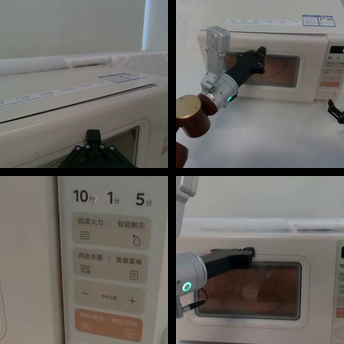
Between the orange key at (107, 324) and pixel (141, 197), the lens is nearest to pixel (141, 197).
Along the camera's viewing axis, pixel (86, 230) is 20 cm out.
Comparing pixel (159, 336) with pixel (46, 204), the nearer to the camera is pixel (46, 204).
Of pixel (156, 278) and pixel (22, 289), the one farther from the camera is pixel (22, 289).
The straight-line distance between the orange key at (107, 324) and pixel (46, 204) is 11 cm.
